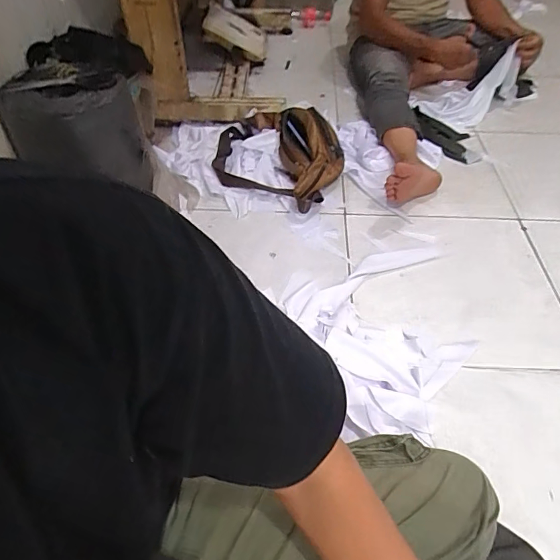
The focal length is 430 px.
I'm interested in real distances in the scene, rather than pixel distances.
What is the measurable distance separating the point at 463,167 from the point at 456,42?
1.292ft

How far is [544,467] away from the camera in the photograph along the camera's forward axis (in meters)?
0.597

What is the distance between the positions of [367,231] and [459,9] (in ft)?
3.143

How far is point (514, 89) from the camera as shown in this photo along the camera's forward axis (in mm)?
1271

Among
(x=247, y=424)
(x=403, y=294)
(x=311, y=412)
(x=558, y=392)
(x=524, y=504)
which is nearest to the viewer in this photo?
(x=247, y=424)

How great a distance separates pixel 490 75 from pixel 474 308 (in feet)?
2.491

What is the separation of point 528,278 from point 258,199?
0.605m

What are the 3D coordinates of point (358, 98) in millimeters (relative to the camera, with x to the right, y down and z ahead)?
(240, -560, 1323)

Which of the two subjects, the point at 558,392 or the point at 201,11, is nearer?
the point at 558,392

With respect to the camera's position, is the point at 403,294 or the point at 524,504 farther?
the point at 403,294

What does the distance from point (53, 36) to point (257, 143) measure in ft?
1.834

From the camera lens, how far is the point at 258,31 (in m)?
1.629

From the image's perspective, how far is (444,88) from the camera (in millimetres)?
1380

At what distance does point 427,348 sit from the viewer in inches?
28.98

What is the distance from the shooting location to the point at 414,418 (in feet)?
2.098

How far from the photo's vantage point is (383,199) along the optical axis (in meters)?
1.004

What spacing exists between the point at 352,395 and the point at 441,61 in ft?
3.608

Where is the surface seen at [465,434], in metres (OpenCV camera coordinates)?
(0.276, 0.229, 0.633)

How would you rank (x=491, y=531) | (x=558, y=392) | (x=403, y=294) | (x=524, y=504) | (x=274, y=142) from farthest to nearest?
(x=274, y=142) → (x=403, y=294) → (x=558, y=392) → (x=524, y=504) → (x=491, y=531)

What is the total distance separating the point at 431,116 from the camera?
119.8cm

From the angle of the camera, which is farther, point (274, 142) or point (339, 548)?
point (274, 142)

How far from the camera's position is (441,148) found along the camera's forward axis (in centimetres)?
113.1

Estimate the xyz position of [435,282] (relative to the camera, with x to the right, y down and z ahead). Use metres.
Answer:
(0.303, 0.005, 0.837)
